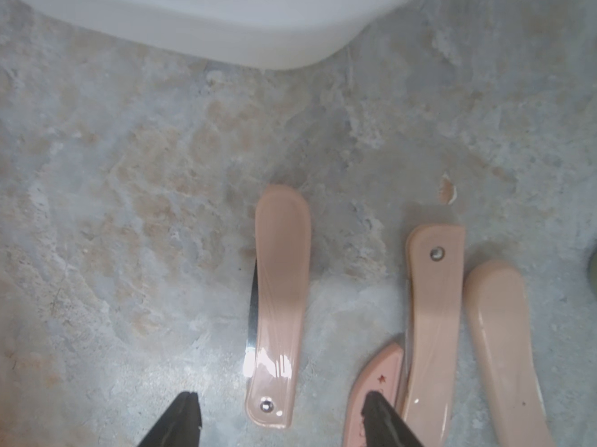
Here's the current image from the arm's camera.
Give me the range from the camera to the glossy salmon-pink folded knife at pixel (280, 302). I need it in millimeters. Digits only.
128

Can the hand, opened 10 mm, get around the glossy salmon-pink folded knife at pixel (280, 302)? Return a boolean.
False

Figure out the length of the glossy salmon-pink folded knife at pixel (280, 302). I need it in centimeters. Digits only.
10.2

